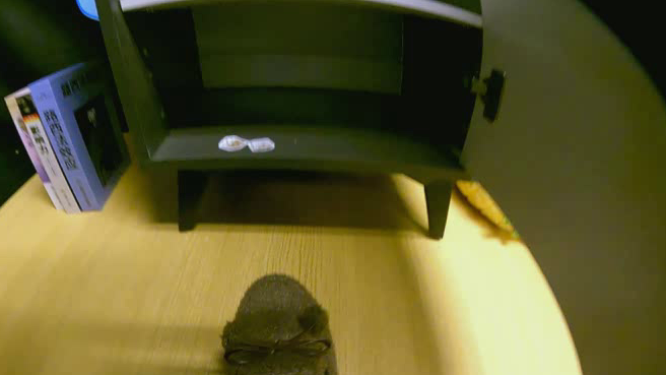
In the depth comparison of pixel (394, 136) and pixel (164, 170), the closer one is pixel (164, 170).
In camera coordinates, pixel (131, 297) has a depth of 27.8 centimetres.
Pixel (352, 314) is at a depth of 30.6 centimetres.
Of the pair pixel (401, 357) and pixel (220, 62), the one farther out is pixel (220, 62).
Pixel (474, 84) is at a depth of 30.3 centimetres.
